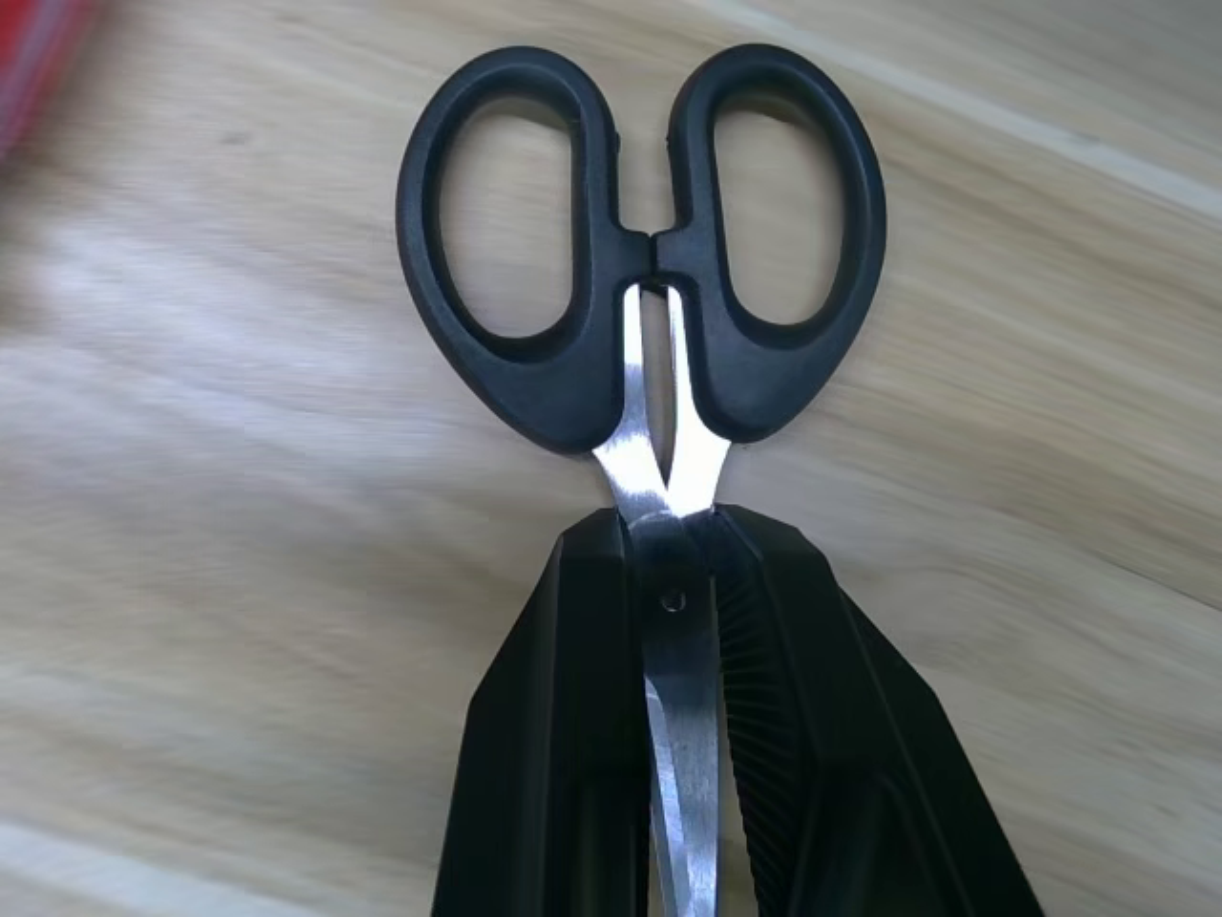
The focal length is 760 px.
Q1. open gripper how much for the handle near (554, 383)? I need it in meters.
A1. about 0.030 m

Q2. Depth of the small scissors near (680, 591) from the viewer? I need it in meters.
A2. about 0.097 m

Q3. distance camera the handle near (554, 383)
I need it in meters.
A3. about 0.104 m

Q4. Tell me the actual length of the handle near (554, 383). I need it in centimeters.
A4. about 5.7 cm

